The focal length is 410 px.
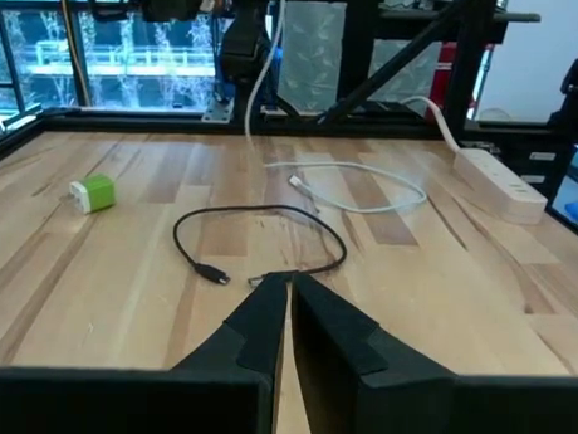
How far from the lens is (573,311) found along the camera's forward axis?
0.361 m

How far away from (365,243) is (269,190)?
160 millimetres

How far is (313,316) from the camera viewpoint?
80 millimetres

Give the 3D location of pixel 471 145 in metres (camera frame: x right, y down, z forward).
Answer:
(0.328, -0.130, 0.769)

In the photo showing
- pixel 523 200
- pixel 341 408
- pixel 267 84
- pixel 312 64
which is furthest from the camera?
pixel 312 64

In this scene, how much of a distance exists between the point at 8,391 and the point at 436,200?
555mm

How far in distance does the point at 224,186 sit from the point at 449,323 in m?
0.320

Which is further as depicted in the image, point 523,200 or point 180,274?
point 523,200

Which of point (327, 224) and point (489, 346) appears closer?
point (489, 346)

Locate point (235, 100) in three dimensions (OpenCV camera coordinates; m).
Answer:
(-0.096, -0.207, 0.717)

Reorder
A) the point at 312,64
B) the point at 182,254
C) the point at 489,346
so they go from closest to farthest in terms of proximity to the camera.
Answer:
1. the point at 489,346
2. the point at 182,254
3. the point at 312,64

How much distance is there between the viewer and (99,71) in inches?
109.67

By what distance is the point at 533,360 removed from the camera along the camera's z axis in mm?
306

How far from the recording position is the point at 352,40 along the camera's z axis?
3.234 feet

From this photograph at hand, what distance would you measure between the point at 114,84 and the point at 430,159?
2740 millimetres

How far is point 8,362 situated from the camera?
0.843ft

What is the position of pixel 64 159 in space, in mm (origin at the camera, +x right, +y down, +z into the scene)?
(-345, -89, 594)

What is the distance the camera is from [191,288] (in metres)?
0.345

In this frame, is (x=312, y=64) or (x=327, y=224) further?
(x=312, y=64)

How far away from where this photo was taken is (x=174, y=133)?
2.427 feet

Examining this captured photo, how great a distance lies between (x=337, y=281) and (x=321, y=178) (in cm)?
24.7

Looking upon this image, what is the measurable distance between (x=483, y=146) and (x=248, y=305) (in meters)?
0.792

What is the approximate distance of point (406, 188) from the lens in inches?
22.72
